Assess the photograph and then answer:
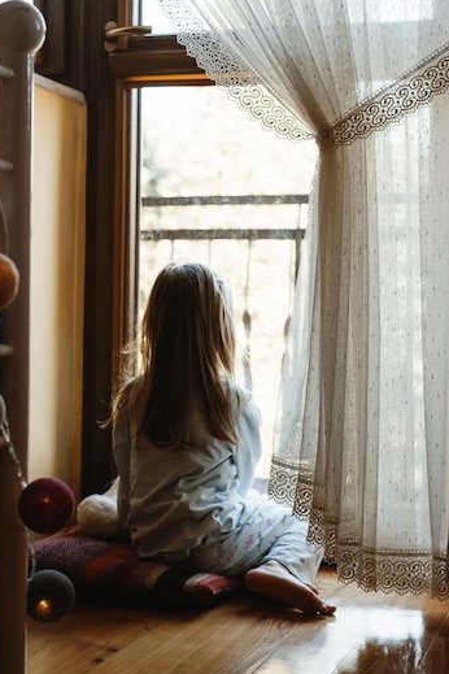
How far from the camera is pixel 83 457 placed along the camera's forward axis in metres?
2.55

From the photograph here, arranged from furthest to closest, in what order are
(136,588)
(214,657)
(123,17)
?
1. (123,17)
2. (136,588)
3. (214,657)

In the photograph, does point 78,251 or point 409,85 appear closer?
point 409,85

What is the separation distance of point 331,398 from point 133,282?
775 mm

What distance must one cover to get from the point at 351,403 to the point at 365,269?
0.25 meters

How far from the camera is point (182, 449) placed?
86.0 inches

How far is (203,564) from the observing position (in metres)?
2.14

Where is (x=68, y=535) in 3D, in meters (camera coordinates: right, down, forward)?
(-0.35, 0.44, 2.32)

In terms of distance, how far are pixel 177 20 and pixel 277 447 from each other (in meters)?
0.84

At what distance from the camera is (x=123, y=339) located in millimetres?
2514

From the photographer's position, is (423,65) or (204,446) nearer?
(423,65)

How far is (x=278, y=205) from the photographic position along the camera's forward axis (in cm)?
245

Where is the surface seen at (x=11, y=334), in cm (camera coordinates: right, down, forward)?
(-29, 0, 143)

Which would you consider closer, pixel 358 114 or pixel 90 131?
pixel 358 114

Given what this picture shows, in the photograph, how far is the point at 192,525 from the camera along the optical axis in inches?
84.5

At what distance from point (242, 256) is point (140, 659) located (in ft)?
3.47

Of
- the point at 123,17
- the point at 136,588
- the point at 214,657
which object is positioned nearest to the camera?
the point at 214,657

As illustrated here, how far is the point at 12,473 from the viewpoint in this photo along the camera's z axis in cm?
141

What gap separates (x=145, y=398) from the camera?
7.27 ft

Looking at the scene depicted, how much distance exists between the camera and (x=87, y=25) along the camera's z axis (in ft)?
8.20

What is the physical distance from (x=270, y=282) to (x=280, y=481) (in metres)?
0.61

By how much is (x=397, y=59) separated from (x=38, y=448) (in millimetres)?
1174

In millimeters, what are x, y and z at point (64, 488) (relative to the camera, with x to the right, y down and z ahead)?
(-200, 189, 1303)
